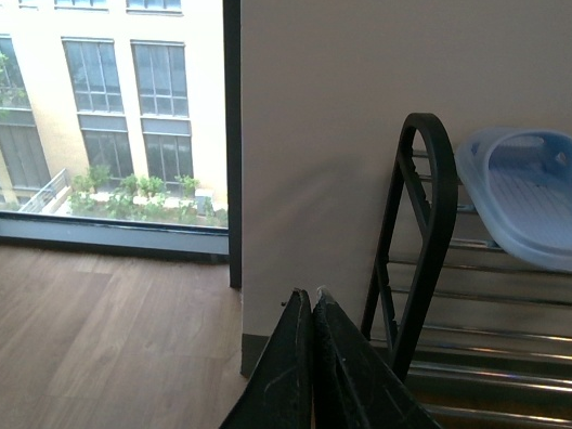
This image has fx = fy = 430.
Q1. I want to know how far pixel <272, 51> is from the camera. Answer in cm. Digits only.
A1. 47.6

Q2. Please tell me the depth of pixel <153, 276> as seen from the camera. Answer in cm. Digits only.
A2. 103.0

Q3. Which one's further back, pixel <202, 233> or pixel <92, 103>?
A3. pixel <202, 233>

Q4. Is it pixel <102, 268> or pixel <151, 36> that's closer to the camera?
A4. pixel <151, 36>

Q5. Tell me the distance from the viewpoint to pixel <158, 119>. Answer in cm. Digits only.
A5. 94.4

